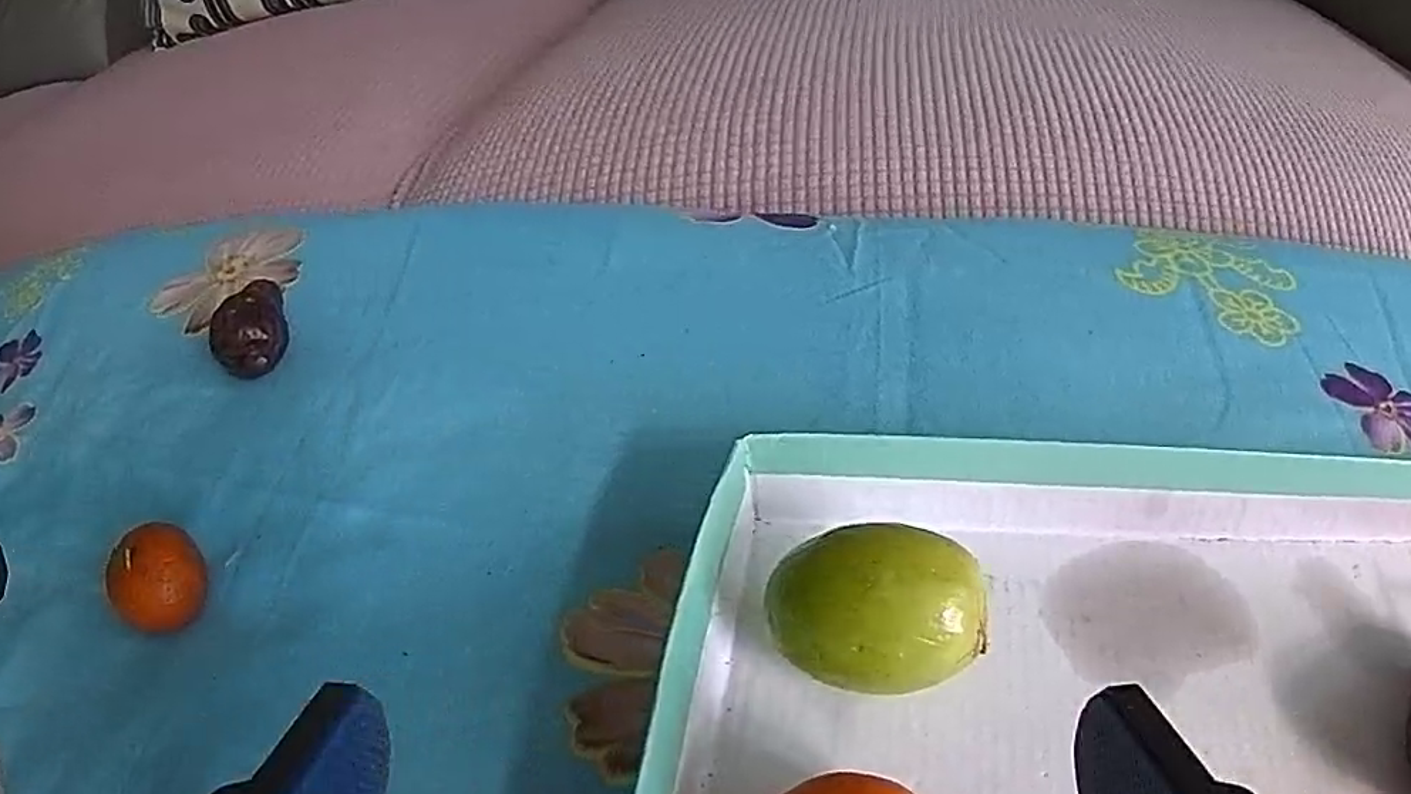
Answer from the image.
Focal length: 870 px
Operator: Is a right pan the correct fix for the tray seen at (1270, 591) being off-centre?
A. yes
B. no
Robot: A
Operator: Does the blue flowered cloth seen at (448, 507) appear somewhere other than right of the photo's centre?
A. no
B. yes
Robot: B
